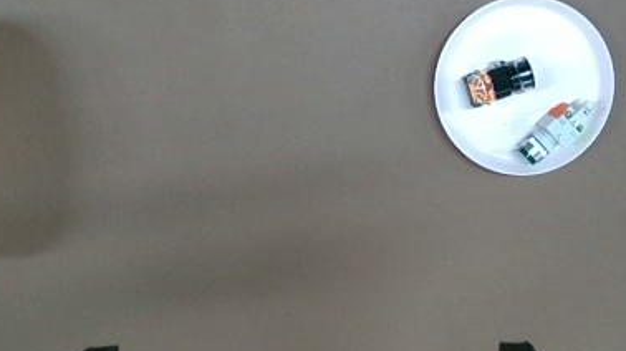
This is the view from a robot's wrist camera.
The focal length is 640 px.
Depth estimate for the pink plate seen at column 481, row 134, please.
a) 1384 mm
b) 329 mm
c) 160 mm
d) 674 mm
d) 674 mm
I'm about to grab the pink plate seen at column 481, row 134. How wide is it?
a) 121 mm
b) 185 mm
b) 185 mm
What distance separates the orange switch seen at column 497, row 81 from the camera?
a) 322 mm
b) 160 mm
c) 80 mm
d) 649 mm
d) 649 mm
